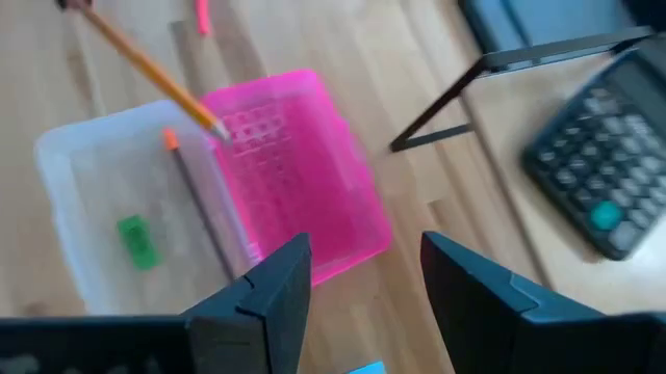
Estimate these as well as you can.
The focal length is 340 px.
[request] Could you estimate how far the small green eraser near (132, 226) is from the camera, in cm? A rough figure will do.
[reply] I'd say 31 cm.
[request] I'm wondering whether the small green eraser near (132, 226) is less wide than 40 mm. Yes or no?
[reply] yes
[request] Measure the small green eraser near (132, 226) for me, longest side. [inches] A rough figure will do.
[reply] It measures roughly 2 in.
